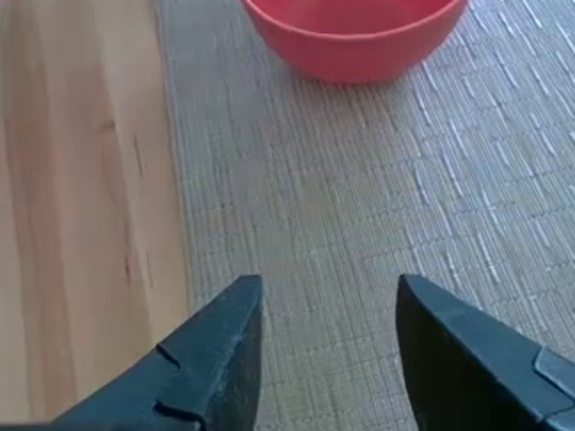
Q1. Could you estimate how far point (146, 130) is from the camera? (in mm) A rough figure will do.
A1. about 388 mm

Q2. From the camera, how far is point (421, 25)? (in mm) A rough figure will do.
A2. about 307 mm

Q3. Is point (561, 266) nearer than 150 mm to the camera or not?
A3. no

